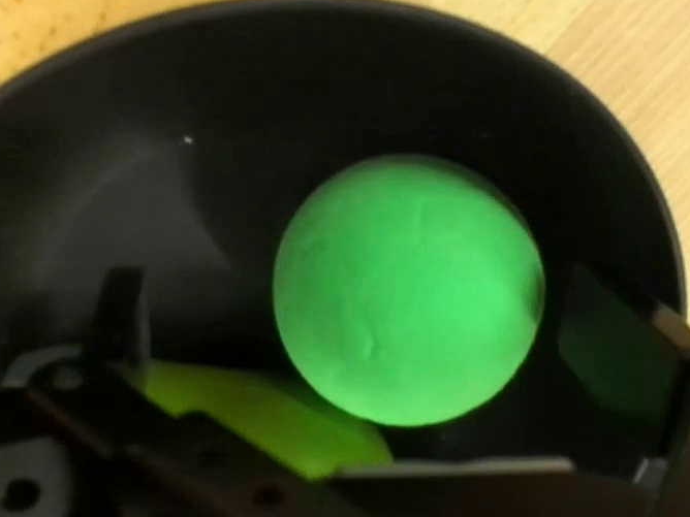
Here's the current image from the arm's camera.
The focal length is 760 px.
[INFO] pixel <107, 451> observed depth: 9 cm
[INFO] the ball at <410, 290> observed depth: 15 cm
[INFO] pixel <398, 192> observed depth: 16 cm
